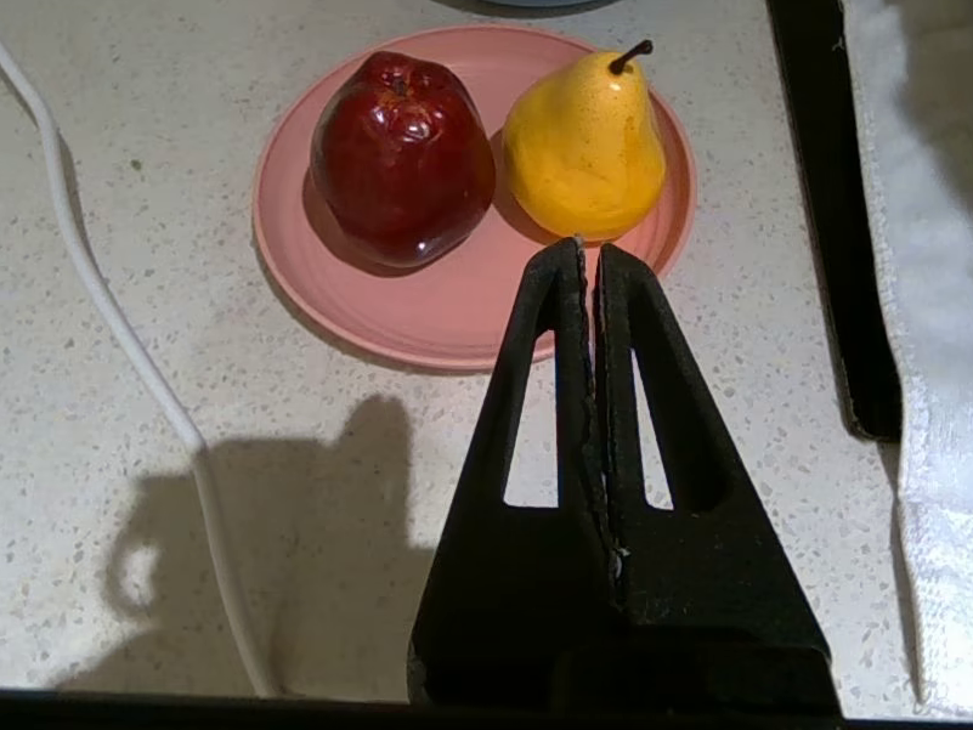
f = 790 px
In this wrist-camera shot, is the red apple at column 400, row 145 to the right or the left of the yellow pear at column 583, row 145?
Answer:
left
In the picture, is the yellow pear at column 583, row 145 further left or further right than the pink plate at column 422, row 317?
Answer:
right
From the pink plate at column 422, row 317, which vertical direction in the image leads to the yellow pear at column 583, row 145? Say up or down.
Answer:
up
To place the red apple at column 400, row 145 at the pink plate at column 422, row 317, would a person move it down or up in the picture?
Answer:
down
